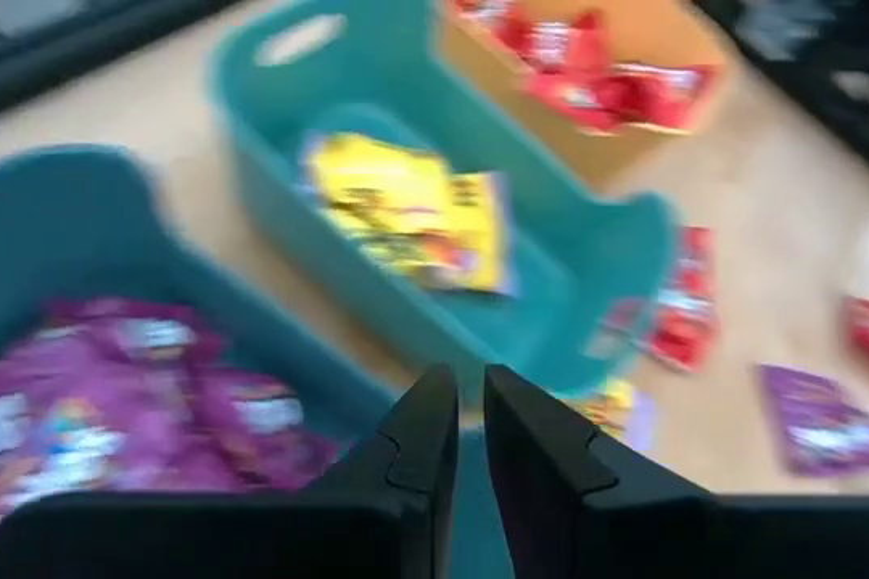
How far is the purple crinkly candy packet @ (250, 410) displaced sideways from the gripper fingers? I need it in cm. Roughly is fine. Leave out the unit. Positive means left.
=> +8
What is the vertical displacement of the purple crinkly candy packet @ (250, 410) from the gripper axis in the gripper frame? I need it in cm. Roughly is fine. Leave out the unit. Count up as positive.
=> -5
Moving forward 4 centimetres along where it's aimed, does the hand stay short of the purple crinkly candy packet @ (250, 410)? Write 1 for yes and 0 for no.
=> 1
